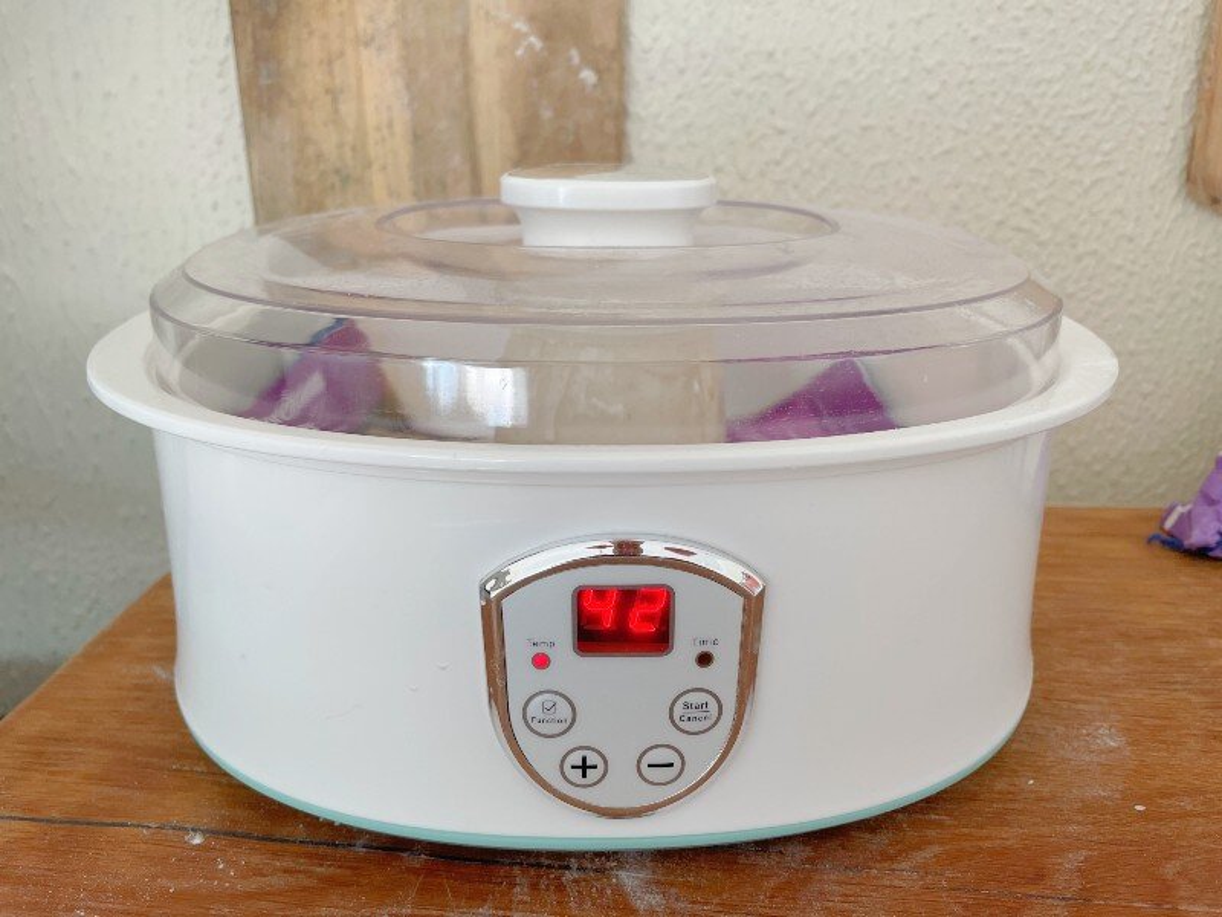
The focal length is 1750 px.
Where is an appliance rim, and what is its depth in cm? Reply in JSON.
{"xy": [255, 436], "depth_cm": 41.9}
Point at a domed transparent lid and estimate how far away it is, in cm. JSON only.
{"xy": [604, 318], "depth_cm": 42.7}
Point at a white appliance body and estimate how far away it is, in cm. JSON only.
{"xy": [426, 532], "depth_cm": 41.8}
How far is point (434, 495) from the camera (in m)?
0.414
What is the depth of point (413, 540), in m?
0.419
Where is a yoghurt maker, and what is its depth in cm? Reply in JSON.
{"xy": [601, 509], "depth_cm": 41.2}
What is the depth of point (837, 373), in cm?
43.0
